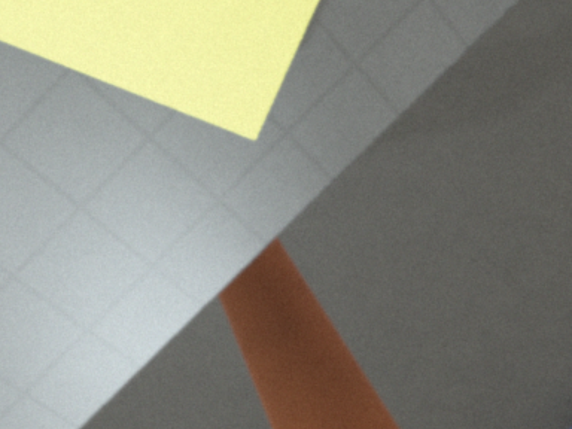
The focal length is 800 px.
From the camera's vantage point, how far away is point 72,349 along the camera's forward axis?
439 mm

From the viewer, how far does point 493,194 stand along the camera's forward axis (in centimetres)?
142.1

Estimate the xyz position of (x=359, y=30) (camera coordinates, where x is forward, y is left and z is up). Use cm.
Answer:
(41.5, -3.8, 9.5)

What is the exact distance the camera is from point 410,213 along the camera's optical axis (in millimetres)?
1391

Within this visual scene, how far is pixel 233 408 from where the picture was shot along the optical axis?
4.739ft

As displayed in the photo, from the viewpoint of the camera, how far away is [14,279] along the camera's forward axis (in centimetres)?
41.6

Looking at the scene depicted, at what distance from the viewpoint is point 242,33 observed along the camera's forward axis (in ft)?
1.059

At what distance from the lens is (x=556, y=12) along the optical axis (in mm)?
1323

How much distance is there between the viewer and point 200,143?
41.5cm

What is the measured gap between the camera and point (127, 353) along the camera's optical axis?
0.449 metres
